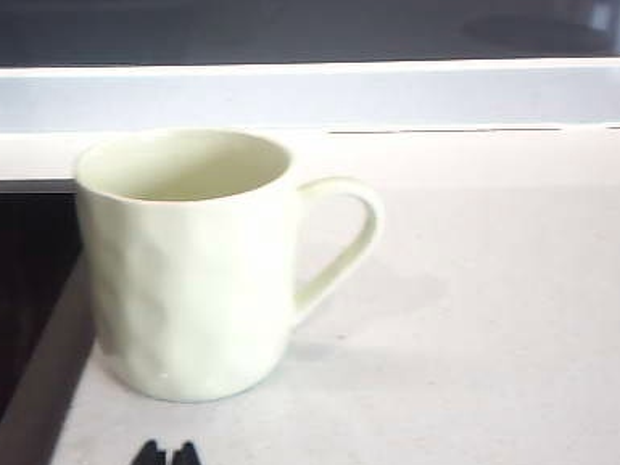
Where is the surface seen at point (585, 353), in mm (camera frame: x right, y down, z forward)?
(120, 52, 339)

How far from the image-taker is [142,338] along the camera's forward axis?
0.918 feet

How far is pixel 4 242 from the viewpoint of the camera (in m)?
0.474

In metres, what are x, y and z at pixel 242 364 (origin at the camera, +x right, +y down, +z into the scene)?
(-0.027, 0.052, 0.293)

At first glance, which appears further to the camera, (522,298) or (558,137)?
(558,137)

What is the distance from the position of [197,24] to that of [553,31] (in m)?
0.294

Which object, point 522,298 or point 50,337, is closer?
point 50,337

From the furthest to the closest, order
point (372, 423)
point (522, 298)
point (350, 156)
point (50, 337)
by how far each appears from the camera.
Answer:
1. point (350, 156)
2. point (522, 298)
3. point (50, 337)
4. point (372, 423)

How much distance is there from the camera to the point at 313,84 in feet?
1.953

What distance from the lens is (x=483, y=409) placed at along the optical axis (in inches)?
11.86

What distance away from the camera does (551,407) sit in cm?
30.4

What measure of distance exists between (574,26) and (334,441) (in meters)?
0.471

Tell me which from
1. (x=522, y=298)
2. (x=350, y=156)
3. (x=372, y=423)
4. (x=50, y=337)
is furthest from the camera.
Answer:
(x=350, y=156)

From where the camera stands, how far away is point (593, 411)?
0.303 m

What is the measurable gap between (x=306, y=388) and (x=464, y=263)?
143 millimetres

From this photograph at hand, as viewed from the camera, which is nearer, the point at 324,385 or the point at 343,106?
the point at 324,385

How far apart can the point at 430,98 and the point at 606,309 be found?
28.1cm

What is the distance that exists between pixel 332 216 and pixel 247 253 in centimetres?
19.9

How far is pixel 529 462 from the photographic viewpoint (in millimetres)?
276

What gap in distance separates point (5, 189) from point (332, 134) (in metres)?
0.264

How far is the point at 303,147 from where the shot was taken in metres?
0.578

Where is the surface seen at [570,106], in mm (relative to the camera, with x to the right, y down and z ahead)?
(213, -104, 621)

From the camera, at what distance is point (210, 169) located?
0.321 meters
